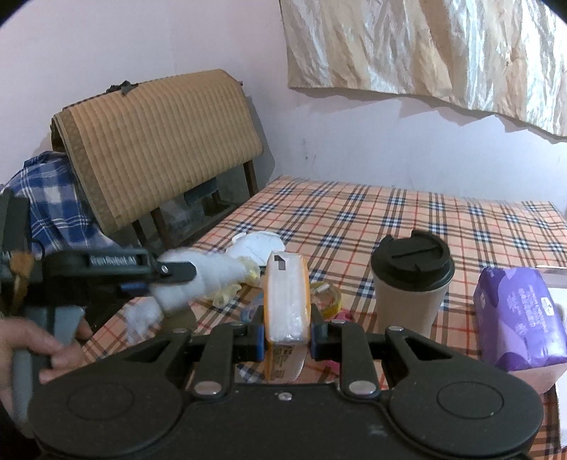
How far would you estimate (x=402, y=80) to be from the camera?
2.546 feet

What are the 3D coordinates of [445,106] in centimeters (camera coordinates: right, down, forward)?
(60.3, -53.4, 75.2)

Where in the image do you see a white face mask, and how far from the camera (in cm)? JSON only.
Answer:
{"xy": [260, 243], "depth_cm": 44.6}

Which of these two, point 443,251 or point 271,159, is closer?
point 443,251

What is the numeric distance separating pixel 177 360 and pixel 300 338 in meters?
0.052

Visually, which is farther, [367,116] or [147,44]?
[147,44]

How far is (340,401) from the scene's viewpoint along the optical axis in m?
0.052

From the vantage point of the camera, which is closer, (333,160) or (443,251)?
(443,251)

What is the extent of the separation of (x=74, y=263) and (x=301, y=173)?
1.200 metres

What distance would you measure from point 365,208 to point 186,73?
4.342ft

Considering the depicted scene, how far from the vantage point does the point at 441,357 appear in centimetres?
6.7

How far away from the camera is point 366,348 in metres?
0.075

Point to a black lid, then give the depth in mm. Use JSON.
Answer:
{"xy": [411, 279], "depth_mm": 210}

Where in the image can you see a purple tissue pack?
(519, 314)

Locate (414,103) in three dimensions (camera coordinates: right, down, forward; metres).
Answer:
(0.494, -0.556, 0.813)

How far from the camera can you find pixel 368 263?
0.414 meters

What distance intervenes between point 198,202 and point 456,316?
1.616m

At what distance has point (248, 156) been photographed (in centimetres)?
104.6

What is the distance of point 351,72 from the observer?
81.8 centimetres

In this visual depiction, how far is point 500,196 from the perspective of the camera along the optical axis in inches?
31.46
